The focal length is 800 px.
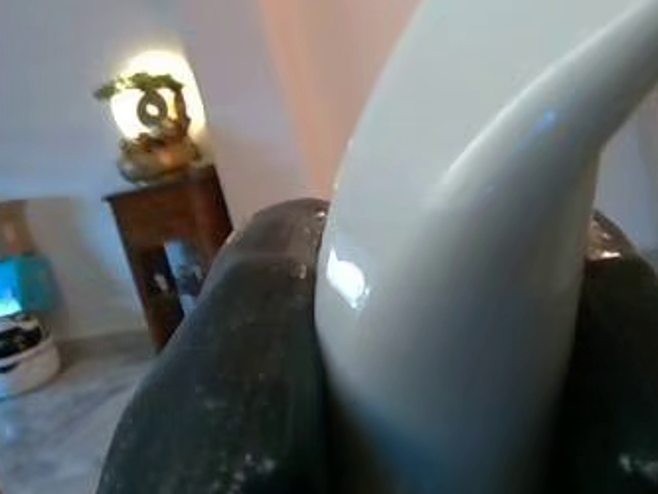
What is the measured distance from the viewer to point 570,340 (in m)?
0.061

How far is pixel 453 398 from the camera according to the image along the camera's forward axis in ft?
0.192

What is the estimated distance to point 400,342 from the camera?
5.8 centimetres

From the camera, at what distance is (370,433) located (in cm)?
6.2

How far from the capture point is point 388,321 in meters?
0.058

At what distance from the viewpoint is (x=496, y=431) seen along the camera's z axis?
60mm

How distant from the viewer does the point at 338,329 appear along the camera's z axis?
6.2 cm

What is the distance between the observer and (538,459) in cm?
6.3

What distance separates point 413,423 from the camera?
2.36 inches
